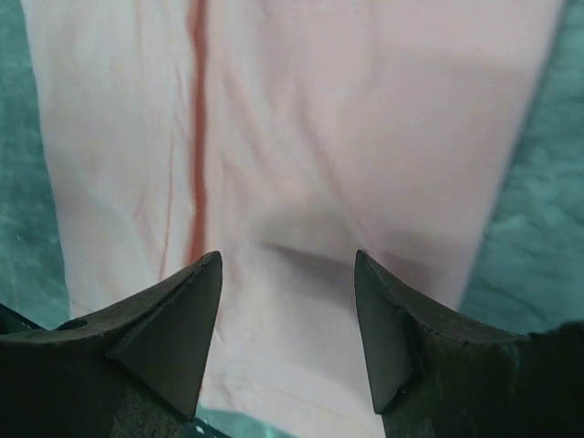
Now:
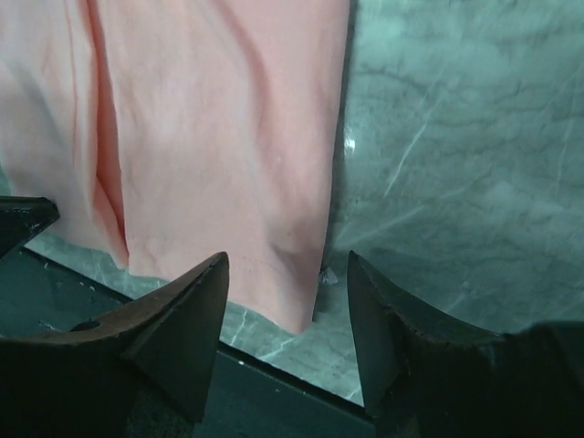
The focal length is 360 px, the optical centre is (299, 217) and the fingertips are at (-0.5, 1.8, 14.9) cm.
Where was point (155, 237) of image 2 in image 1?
[234, 376]
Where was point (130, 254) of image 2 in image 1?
[205, 389]
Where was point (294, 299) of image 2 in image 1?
out of view
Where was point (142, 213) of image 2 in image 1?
[224, 354]
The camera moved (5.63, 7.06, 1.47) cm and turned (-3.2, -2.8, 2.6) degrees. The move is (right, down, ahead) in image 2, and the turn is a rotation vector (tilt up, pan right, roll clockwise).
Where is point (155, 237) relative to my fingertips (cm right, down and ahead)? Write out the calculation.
Same point in image 1: (234, 376)
Lens distortion: small
With the camera's turn undone = (234, 376) rotated by (3.2, 2.8, -2.6) degrees = (260, 354)
Disparity in y = 354 - 237 = 117 px
Pixels from centre = 354 - 217 = 137 px
Depth = (focal length · move down - pixels from centre · move ahead) / disparity = (360 · 7.06 - 137 · 1.47) / 117 = (2541.6 - 201.39) / 117 = 2340.21 / 117 = 20.0 cm
Right of the camera = (x - centre x) · depth / focal length = (155 - 299) · 20.0 / 360 = -8.0 cm
Down from the camera = (y - centre y) · depth / focal length = (237 - 217) · 20.0 / 360 = 1.1 cm
From the fingertips = (right, down, depth) - fingertips = (-8.0, 1.1, 20.0) - (-0.5, 1.8, 14.9) = (-7.5, -0.7, 5.1) cm
Would closing now pinch that exact spot? no
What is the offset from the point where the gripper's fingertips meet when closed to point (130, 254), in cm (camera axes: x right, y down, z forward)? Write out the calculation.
Same point in image 1: (205, 389)
Lens distortion: small
With the camera's turn undone = (205, 389) rotated by (3.2, 2.8, -2.6) degrees = (233, 367)
Disparity in y = 367 - 254 = 113 px
Pixels from centre = 367 - 217 = 150 px
Depth = (focal length · move down - pixels from centre · move ahead) / disparity = (360 · 7.06 - 150 · 1.47) / 113 = (2541.6 - 220.5) / 113 = 2321.1 / 113 = 20.5 cm
Right of the camera = (x - centre x) · depth / focal length = (130 - 299) · 20.5 / 360 = -9.6 cm
Down from the camera = (y - centre y) · depth / focal length = (254 - 217) · 20.5 / 360 = 2.1 cm
From the fingertips = (right, down, depth) - fingertips = (-9.6, 2.1, 20.5) - (-0.5, 1.8, 14.9) = (-9.1, 0.3, 5.6) cm
Would closing now pinch that exact spot? no
